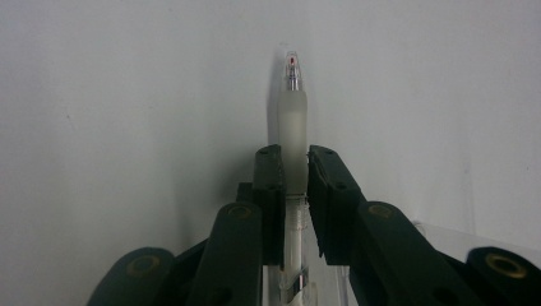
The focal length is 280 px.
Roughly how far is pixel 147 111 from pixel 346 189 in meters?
0.066

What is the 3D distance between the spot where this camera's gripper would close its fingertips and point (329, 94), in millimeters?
38

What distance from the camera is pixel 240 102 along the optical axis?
10.4cm

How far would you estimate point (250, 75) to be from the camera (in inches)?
4.20

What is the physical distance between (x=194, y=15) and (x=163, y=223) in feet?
0.239

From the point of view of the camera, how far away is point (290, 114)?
88 millimetres

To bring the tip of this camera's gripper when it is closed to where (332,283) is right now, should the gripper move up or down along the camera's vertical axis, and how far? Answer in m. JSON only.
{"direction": "down", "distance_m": 0.051}

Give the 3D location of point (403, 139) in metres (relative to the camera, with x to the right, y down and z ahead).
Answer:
(0.069, -0.007, 0.143)

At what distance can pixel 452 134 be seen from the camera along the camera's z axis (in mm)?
161

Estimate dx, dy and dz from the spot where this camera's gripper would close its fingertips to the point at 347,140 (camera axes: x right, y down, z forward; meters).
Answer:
(0.027, -0.012, 0.015)

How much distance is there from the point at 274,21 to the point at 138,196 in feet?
0.274

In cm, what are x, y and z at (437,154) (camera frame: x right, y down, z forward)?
(9.4, 0.1, 15.5)

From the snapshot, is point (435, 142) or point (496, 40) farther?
point (496, 40)

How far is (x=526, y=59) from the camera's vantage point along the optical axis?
19.7 centimetres

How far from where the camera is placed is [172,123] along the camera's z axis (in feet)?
0.307

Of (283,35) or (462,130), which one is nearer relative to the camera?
(283,35)

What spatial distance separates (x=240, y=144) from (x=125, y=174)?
0.130 feet

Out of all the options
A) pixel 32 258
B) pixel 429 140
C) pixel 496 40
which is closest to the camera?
pixel 32 258

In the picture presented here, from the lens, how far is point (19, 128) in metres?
0.076

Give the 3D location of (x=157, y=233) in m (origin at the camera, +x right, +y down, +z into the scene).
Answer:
(-0.037, 0.027, 0.091)

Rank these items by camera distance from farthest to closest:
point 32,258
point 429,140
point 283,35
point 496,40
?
point 496,40 > point 429,140 > point 283,35 > point 32,258

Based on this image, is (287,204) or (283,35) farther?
(283,35)

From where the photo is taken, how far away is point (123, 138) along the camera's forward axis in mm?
87

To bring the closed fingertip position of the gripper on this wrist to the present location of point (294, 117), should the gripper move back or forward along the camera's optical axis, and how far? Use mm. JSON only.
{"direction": "back", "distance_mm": 24}

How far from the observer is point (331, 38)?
0.123 m

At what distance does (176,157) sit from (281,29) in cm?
6.6

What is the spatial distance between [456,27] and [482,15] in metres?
0.030
